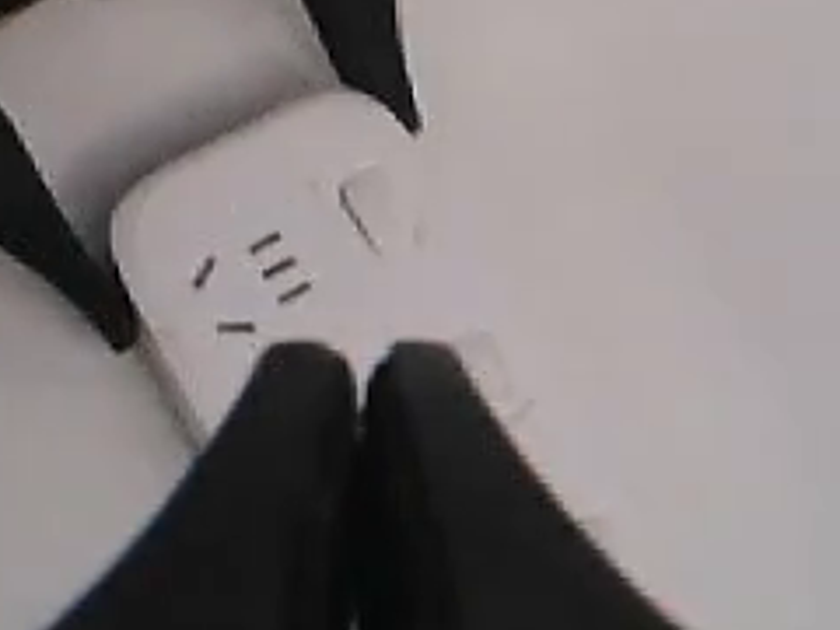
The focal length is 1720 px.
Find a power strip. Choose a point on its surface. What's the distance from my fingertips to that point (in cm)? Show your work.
Where the fingertips would meet: pixel (359, 559), depth ≈ 12.0 cm
Power strip: pixel (288, 232), depth ≈ 35.6 cm
Forward = object depth − fingertip depth = 35.6 − 12.0 = 23.6 cm
Right of the fingertips ≈ -1.1 cm
Down from the fingertips ≈ -0.1 cm
Straight-line distance = √(forward² + right² + down²) = √(23.6² + (-1.1)² + (-0.1)²) = 23.6 cm
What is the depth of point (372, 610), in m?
0.101
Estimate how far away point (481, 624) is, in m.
0.079
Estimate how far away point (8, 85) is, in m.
0.403
